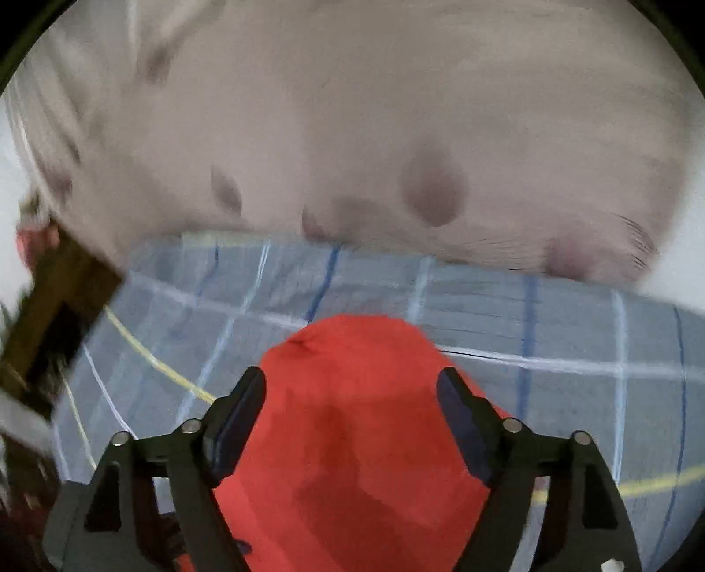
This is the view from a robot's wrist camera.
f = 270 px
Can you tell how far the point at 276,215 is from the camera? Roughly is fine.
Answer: Estimated at 32 cm.
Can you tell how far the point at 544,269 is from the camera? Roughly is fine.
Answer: Estimated at 21 cm.
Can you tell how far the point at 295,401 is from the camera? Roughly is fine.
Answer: Estimated at 19 cm.
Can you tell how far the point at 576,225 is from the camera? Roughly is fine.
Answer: Estimated at 15 cm.
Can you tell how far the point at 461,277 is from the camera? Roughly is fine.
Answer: Estimated at 24 cm.
